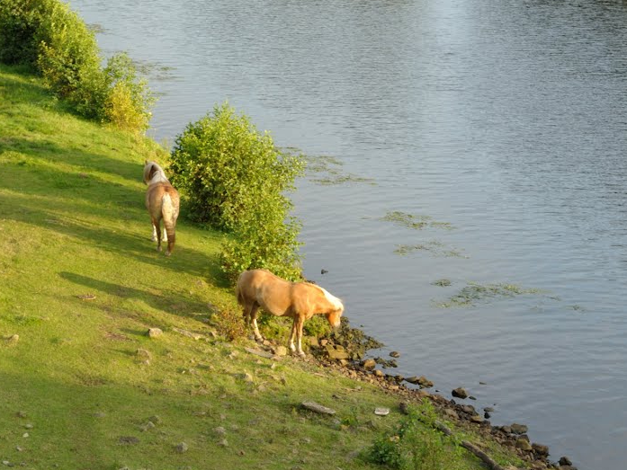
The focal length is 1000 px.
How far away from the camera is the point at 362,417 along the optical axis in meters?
18.4

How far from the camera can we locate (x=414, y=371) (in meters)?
23.4

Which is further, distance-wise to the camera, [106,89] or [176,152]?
[106,89]

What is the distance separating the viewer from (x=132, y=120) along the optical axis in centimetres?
3476

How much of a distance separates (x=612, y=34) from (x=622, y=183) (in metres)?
27.7

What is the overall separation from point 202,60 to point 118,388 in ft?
118

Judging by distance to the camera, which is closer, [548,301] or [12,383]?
[12,383]

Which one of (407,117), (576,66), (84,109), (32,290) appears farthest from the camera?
(576,66)

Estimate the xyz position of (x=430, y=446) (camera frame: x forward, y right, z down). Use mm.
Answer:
(15495, 1794, 3249)

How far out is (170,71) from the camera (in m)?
48.3

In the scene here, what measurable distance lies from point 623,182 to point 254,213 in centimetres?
1813

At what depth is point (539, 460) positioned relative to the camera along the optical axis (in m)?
20.1

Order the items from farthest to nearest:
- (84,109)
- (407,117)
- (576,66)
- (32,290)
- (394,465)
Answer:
(576,66), (407,117), (84,109), (32,290), (394,465)

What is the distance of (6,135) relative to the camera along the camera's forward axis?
3091 cm

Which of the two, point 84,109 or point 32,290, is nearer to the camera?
point 32,290

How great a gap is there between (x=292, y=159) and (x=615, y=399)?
11039mm

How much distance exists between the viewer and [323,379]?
20.0m

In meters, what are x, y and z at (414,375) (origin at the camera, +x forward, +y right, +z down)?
(23.21, 2.31, 3.23)

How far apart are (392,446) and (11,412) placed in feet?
20.0

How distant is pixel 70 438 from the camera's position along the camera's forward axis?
49.0 ft

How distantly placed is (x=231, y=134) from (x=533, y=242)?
1044 centimetres

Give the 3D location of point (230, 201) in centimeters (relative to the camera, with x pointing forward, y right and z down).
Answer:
(2728, -225, -91)

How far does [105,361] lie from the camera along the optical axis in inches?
705
